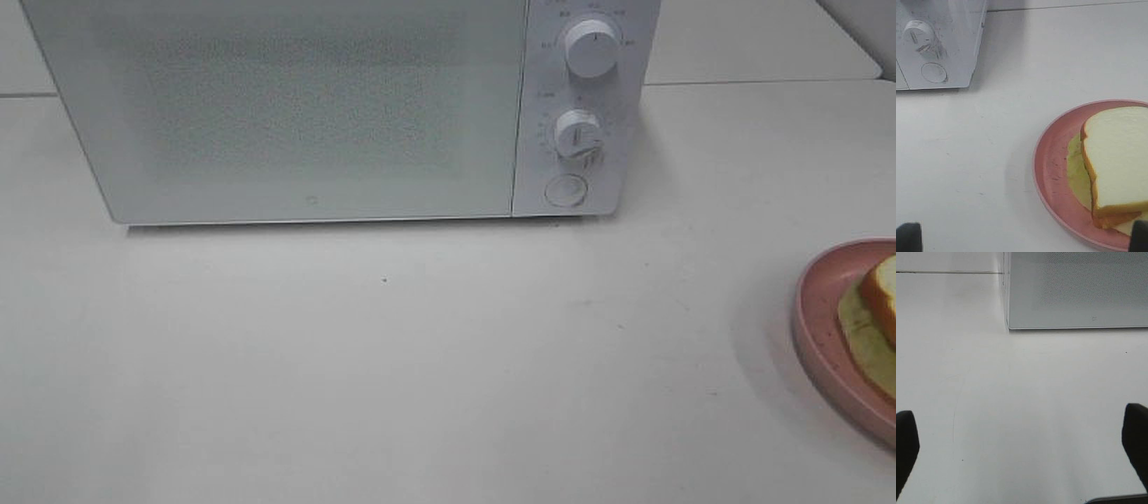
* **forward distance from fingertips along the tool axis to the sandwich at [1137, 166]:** 23.7 centimeters.
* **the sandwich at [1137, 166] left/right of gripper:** Right.
